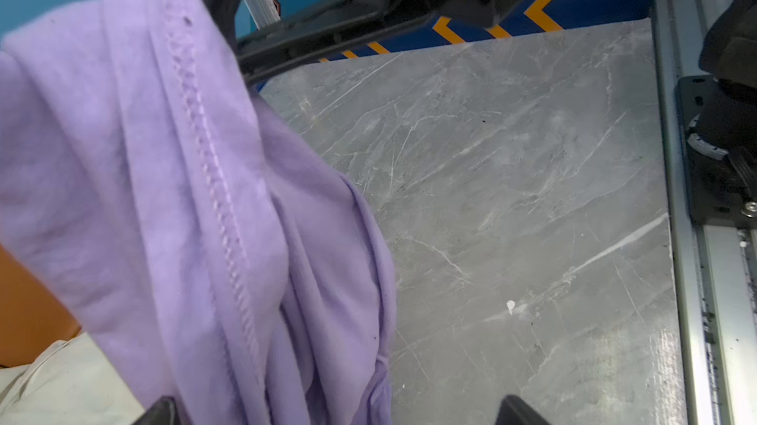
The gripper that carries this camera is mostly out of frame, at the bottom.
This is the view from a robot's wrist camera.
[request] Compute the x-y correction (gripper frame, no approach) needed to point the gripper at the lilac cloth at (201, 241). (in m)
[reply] left by 0.04 meters, then up by 0.04 meters
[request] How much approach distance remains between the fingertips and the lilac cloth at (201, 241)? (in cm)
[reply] 2 centimeters
